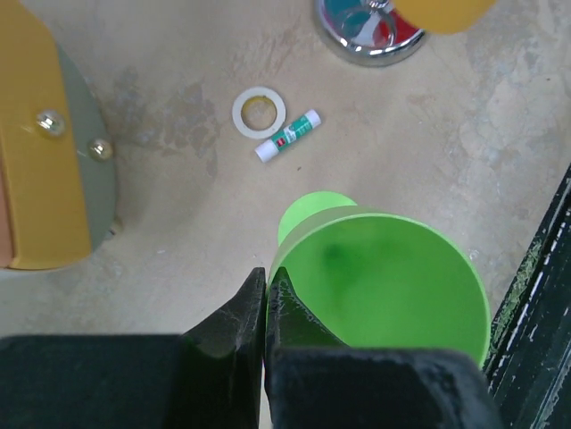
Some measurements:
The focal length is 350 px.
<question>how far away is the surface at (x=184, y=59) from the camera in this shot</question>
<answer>Around 41.9 centimeters</answer>
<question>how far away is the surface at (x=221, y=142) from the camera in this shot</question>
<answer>Around 41.3 centimeters</answer>
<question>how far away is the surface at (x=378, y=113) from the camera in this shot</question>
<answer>Around 41.0 centimeters</answer>
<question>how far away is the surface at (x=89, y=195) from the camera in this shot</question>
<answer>Around 33.0 centimeters</answer>
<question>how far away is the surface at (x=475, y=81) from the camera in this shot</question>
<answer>Around 41.0 centimeters</answer>
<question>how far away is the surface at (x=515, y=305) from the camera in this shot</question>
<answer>Around 39.6 centimeters</answer>
